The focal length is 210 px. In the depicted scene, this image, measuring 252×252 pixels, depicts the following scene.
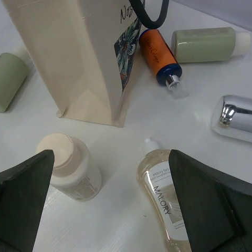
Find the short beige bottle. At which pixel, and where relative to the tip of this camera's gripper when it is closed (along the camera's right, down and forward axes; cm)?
(68, 168), offset (-5.8, 3.0, 9.7)

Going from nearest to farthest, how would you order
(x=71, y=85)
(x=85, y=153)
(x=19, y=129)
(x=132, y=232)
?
(x=85, y=153) < (x=132, y=232) < (x=71, y=85) < (x=19, y=129)

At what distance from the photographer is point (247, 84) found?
1.511 feet

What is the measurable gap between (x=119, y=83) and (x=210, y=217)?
0.303 metres

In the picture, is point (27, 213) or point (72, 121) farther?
point (72, 121)

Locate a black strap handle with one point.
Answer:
(153,24)

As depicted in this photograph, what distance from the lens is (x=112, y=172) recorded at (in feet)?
1.238

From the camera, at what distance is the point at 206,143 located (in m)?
0.399

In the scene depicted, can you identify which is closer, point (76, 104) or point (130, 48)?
point (130, 48)

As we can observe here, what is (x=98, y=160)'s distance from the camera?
389mm

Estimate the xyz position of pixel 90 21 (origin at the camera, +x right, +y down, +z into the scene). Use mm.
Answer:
(-41, -120, 234)

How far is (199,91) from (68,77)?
0.278 meters

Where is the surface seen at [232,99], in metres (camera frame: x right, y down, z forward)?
(0.185, -0.046, 0.369)

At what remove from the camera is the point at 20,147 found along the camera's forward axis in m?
0.409

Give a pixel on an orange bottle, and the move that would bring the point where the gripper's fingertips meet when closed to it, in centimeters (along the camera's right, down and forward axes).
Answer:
(155, 52), offset (7.5, -18.0, 30.4)

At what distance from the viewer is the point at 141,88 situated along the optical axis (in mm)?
467

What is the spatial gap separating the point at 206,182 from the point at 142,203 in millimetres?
279

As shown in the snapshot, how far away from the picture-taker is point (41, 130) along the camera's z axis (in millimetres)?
425

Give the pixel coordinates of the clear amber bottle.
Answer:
(163, 199)

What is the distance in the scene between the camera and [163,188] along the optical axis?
314 mm

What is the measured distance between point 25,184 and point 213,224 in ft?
0.295
